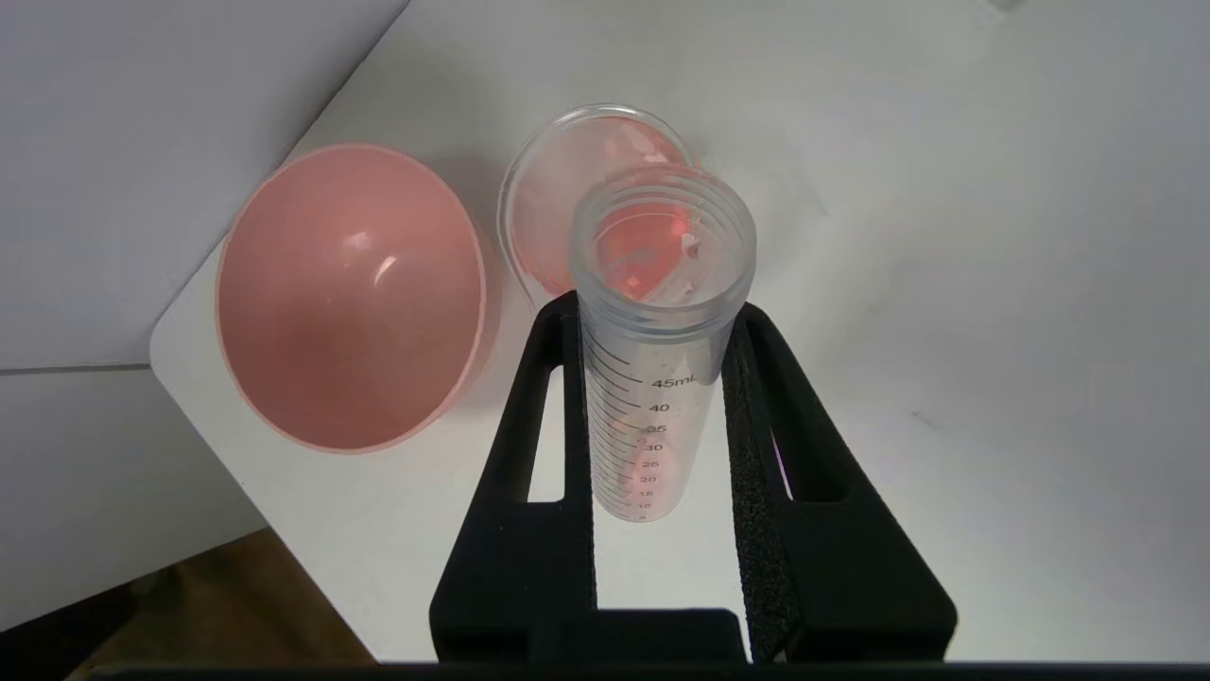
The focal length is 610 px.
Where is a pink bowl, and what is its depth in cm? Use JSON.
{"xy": [351, 299], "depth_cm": 35.9}
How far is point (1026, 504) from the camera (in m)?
0.289
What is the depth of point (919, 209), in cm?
30.1
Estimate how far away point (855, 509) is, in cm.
7.6
